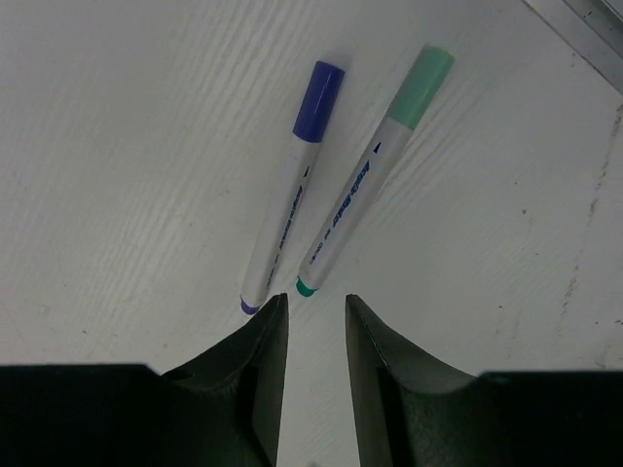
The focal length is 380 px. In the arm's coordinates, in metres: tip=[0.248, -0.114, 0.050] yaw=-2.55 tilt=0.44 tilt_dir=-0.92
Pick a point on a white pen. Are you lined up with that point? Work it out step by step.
White pen: at (325, 82)
Going straight down, the gripper lands at: (318, 243)
Offset right in the picture ≈ 0.003 m
Offset up in the picture ≈ 0.073 m
Picture right, in the arm's axes = (cos(yaw), sin(yaw)) = (cos(-2.55), sin(-2.55)) = (-0.830, -0.558)
Picture up, in the arm's axes = (-sin(yaw), cos(yaw)) = (0.558, -0.830)
Move = offset right × picture right + offset up × picture up = 0.003 × (-0.830, -0.558) + 0.073 × (0.558, -0.830) = (0.038, -0.062) m
Target = tip + move = (0.248, -0.114) + (0.038, -0.062) = (0.286, -0.176) m
Distance to move = √(0.038² + (-0.062)²) = 0.073 m
Lined up (within 0.02 m)? 0.073 ≥ 0.02, so no
